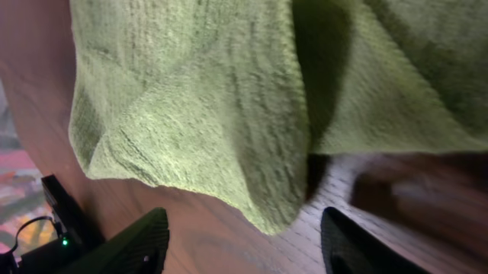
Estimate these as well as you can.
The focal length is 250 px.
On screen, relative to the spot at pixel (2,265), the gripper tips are higher.
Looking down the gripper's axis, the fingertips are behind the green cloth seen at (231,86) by 1.0 inches.
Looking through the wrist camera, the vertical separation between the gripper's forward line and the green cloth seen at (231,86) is 1.9 inches up.
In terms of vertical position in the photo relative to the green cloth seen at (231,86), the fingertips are further down.
